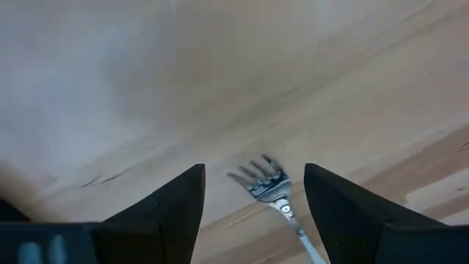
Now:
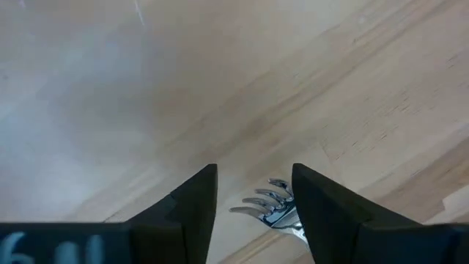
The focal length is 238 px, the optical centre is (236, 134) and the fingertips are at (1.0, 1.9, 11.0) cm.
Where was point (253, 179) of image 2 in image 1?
[248, 153]
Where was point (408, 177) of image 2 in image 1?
[379, 172]
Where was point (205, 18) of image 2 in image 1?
[226, 15]
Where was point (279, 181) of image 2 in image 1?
[268, 157]
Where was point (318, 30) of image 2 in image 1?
[324, 34]
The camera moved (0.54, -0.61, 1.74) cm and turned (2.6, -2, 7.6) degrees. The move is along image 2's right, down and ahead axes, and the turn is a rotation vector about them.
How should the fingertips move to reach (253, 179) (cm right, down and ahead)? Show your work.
Match in image 1: (248, 153)
Lens distortion: small
With the camera's turn undone = (248, 153) rotated by (-2.6, 2, -7.6) degrees = (260, 162)
Disparity in y = 162 - 179 = -17 px
Pixels from centre = 162 - 134 = 28 px
Depth = (focal length * move down - pixels from centre * move ahead) / disparity = (238 * (-0.61) - 28 * 1.74) / (-17) = (-145.18 - 48.72) / (-17) = -193.9 / (-17) = 11.4 cm
Right of the camera = (x - centre x) * depth / focal length = (253 - 236) * 11.4 / 238 = 0.8 cm
Down from the camera = (y - centre y) * depth / focal length = (179 - 134) * 11.4 / 238 = 2.2 cm
Offset = (right, down, depth) - fingertips = (0.8, 2.2, 11.4) - (1.0, 1.9, 11.0) = (-0.2, 0.3, 0.4) cm
Would the fingertips close on that exact spot? yes
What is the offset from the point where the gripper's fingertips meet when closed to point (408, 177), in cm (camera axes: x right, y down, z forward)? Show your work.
Match in image 1: (379, 172)
Lens distortion: small, but the point shifts too little to triangulate reliably
Depth: about 13.8 cm
Right of the camera: about 10.1 cm
Down from the camera: about 2.6 cm
Offset = (right, down, depth) - fingertips = (10.1, 2.6, 13.8) - (1.0, 1.9, 11.0) = (9.1, 0.7, 2.8) cm
Would the fingertips close on that exact spot? no
